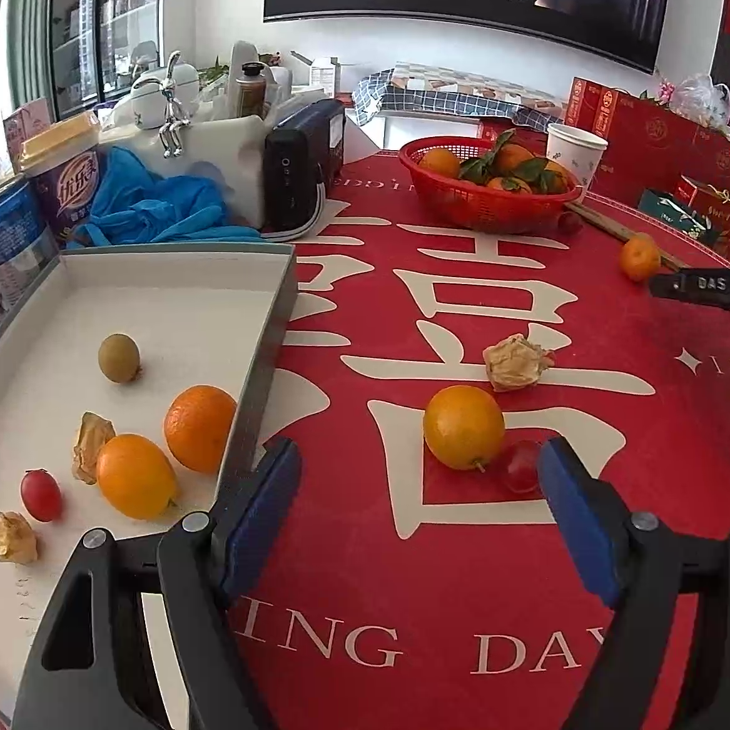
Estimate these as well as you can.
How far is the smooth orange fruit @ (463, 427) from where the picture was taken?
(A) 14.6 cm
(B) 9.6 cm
(A)
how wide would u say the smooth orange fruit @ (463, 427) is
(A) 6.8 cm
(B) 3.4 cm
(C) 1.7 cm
(B)
